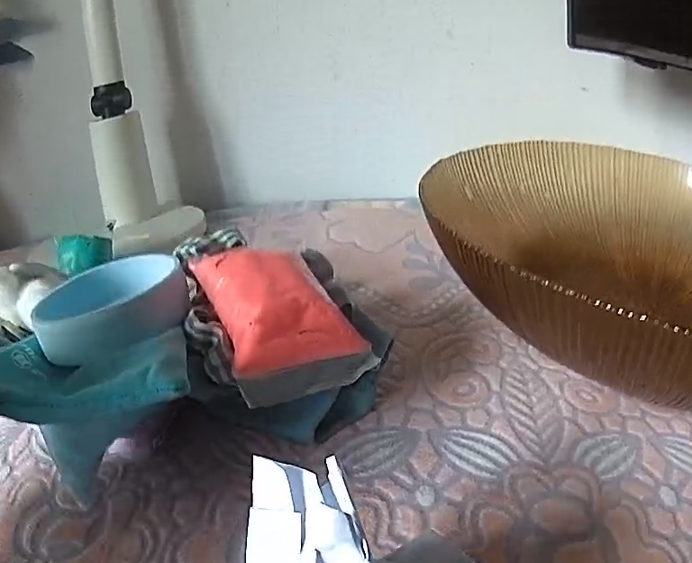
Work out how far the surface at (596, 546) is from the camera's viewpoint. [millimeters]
166 mm
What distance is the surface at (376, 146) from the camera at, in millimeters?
512 mm
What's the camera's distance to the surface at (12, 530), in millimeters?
190 mm
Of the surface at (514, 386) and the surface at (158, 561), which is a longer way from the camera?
the surface at (514, 386)
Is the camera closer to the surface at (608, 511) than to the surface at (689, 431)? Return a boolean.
true
